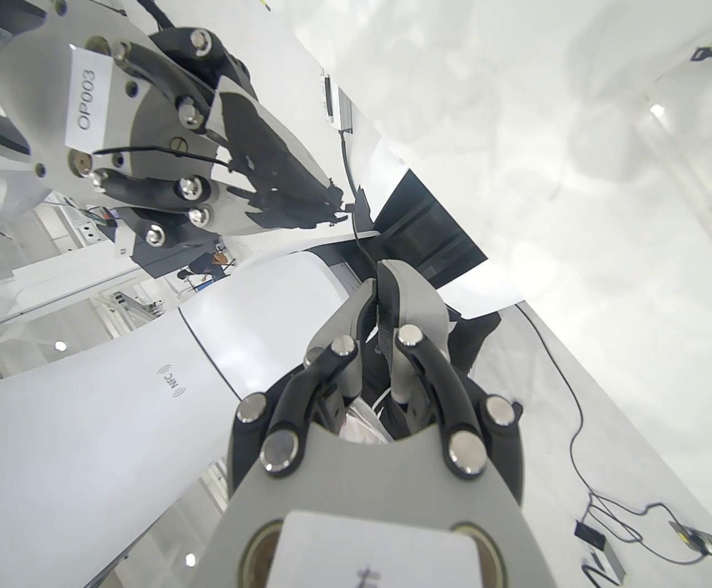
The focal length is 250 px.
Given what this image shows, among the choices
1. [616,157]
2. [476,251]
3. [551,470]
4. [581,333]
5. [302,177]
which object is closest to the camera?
[302,177]

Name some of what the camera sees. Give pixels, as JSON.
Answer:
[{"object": "black zip tie strap", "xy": [361, 245]}]

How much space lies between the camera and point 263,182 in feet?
0.423

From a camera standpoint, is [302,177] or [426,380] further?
[302,177]

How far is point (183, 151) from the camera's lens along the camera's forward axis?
143 millimetres

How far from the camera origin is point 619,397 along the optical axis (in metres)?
0.223

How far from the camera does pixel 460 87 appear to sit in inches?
7.72

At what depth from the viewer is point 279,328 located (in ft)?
1.093

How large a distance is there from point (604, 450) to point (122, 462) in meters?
1.520

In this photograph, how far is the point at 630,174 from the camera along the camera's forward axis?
0.500ft

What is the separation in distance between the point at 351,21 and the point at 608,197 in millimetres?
267

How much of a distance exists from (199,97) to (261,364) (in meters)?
0.289

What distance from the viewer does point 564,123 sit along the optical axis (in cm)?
16.3

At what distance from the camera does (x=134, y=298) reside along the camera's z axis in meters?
5.548

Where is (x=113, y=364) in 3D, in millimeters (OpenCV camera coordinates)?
(-295, 101, 277)

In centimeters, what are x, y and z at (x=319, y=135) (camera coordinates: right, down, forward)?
(-32.8, -78.3, 139.0)

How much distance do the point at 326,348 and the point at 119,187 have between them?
0.141 meters

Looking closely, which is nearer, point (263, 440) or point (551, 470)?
point (263, 440)
